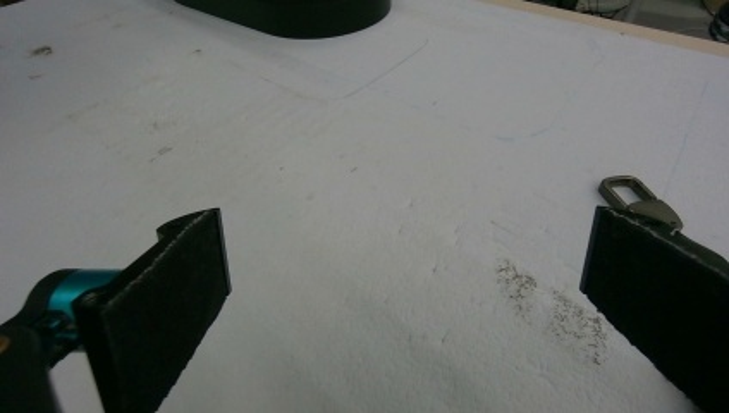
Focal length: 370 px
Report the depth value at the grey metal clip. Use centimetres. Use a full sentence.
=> The z-distance from the camera to the grey metal clip is 18.7 cm.
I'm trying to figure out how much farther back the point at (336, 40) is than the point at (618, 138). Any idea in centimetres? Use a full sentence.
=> With the point at (618, 138) set to zero depth, the point at (336, 40) sits at 11.1 cm.
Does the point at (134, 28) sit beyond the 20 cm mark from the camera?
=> Yes
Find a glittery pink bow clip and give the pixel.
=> I don't see a glittery pink bow clip.
